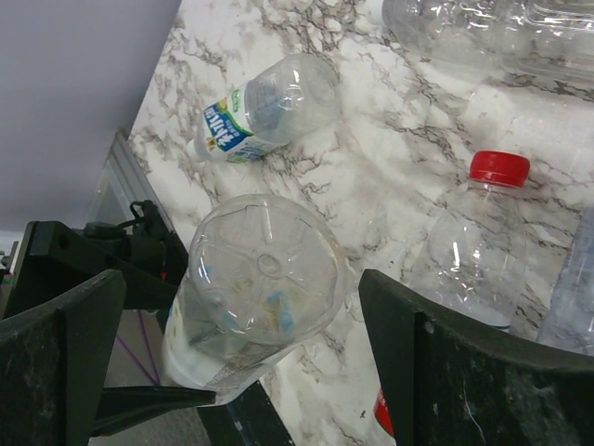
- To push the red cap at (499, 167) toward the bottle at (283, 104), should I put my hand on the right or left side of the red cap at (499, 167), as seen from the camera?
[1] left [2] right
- 2
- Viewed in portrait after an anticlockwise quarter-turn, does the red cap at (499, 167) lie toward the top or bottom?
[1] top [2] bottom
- 1
